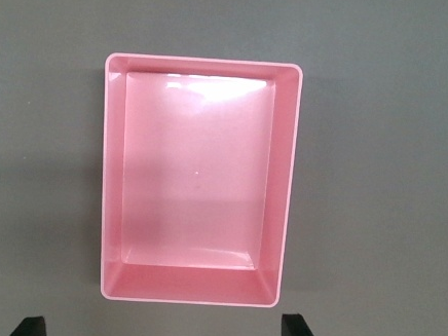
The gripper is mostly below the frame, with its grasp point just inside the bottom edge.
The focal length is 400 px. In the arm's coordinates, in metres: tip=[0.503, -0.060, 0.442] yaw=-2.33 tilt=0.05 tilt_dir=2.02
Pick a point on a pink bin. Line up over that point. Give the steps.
Pink bin: pixel (198, 181)
Going straight down, the gripper lands at: (185, 168)
Offset right in the image ~ 0.020 m
Offset up in the image ~ -0.020 m
Image right, in the arm's axes = (cos(yaw), sin(yaw)) = (cos(-2.33), sin(-2.33)) = (-0.688, -0.725)
Image up, in the arm's axes = (-sin(yaw), cos(yaw)) = (0.725, -0.688)
Move = offset right * image right + offset up * image up = 0.020 * (-0.688, -0.725) + (-0.020) * (0.725, -0.688) = (-0.028, -0.001) m
Target = tip + move = (0.503, -0.060) + (-0.028, -0.001) = (0.475, -0.061) m
Distance to move = sqrt((-0.028)**2 + (-0.001)**2) = 0.028 m
Already lined up (within 0.02 m)? 0.028 >= 0.02, so no
